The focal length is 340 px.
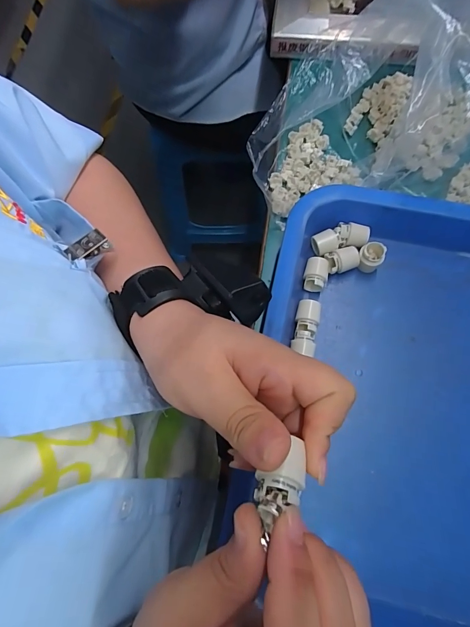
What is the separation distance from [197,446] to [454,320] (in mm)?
256

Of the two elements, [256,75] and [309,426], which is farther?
[256,75]

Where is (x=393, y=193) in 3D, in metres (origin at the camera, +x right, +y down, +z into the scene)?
(0.139, -0.105, 0.299)

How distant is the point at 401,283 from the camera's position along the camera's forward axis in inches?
12.46

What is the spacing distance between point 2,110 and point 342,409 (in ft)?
0.84

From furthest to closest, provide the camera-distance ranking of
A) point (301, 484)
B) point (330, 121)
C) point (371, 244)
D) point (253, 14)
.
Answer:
point (253, 14)
point (330, 121)
point (371, 244)
point (301, 484)

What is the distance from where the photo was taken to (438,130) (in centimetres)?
35.1

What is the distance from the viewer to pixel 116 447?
0.606 feet

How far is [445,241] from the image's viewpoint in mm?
311

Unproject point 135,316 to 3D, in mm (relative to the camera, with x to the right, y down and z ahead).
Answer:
(-57, 2, 201)

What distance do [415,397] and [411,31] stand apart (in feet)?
1.12

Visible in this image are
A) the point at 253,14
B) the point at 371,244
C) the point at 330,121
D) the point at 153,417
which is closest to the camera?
the point at 153,417

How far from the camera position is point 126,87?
1.983 feet

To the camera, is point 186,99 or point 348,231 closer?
point 348,231

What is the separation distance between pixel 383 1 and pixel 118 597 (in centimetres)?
48.9

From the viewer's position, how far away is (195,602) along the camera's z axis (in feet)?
0.44

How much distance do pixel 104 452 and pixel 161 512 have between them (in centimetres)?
8.6

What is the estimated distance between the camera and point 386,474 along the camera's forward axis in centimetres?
27.7

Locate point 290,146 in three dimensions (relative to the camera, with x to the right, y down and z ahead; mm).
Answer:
(58, -173, 354)

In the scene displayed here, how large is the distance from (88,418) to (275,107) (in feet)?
1.11

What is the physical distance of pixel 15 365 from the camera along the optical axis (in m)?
0.15

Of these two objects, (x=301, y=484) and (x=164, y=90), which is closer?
(x=301, y=484)

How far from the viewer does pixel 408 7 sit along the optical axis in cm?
30.0
